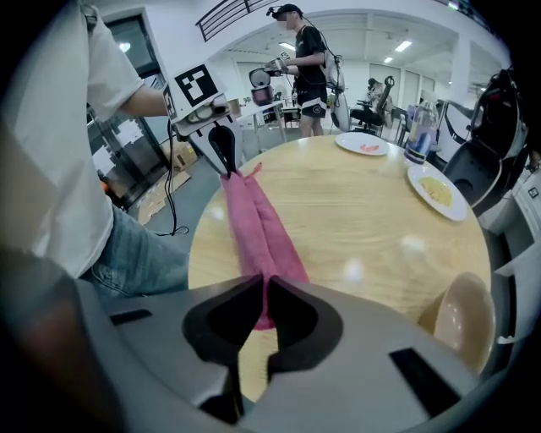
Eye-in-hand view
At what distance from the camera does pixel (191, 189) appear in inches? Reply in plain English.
Depth: 72.8 inches.
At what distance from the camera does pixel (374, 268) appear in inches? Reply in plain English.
Depth: 4.5 inches.
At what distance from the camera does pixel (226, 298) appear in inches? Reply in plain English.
Depth: 2.4 inches.
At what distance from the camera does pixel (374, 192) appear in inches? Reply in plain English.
Depth: 7.1 inches.
